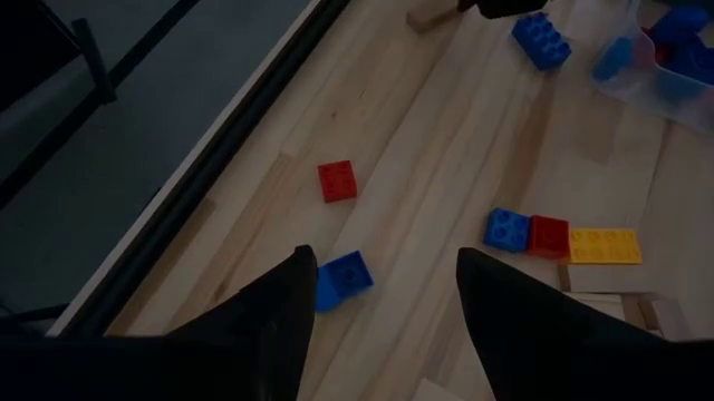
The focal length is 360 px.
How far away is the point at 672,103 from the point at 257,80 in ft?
1.51

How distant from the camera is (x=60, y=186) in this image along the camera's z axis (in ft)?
4.07

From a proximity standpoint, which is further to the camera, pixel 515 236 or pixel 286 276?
pixel 515 236

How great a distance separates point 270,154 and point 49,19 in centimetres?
140.8

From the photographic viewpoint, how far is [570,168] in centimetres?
37.0

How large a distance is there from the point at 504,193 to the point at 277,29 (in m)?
1.43

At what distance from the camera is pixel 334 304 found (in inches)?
11.27

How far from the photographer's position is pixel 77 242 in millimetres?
1174

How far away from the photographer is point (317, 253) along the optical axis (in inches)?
13.03

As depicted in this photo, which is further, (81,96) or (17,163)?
(81,96)

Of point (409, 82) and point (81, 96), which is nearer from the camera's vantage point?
point (409, 82)

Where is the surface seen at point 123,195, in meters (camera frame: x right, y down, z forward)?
(-0.814, -0.029, 1.235)

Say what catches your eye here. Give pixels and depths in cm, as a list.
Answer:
- small blue brick (343,277): 29.5 cm
- small red brick (338,182): 33.5 cm

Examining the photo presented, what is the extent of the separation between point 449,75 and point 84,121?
4.804 ft

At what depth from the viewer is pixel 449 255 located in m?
0.33

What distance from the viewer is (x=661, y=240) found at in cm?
34.6

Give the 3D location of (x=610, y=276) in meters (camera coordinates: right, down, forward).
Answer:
(0.222, 0.065, 0.316)

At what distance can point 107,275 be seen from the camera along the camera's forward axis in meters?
0.30
